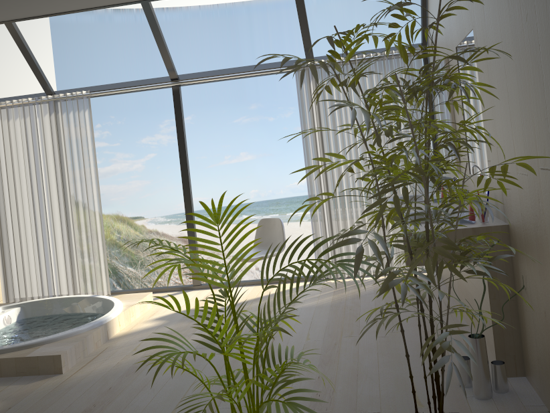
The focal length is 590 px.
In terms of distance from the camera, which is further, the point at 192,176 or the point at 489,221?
the point at 192,176

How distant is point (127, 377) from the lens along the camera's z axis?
3.74 metres

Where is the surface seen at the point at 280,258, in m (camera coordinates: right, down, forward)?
(0.16, 1.39, 16.35)

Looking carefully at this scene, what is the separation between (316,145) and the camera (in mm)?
5581

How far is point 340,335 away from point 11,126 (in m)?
4.09

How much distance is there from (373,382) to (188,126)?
13.4 metres

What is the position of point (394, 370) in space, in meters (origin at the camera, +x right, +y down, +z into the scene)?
(0.66, 0.90, 3.36)

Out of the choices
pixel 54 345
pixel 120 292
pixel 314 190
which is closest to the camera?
pixel 54 345

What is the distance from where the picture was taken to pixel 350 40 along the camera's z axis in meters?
1.97

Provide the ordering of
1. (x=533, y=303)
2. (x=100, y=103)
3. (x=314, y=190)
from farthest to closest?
(x=100, y=103) → (x=314, y=190) → (x=533, y=303)

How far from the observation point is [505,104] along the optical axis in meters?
2.75

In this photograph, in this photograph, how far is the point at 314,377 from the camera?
3398mm

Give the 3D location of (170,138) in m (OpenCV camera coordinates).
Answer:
(-2.79, -1.83, 15.82)

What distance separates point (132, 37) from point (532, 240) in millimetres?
14454

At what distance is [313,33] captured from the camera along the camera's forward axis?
51.4ft

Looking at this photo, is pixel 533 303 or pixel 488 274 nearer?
pixel 488 274

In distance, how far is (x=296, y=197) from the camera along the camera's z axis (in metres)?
16.2

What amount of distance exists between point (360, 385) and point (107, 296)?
2.92 m

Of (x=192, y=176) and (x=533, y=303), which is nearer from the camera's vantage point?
(x=533, y=303)

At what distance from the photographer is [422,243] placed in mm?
2129

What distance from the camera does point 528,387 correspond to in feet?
9.71

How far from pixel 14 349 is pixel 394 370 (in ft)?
8.30

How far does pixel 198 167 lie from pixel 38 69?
10.2 metres
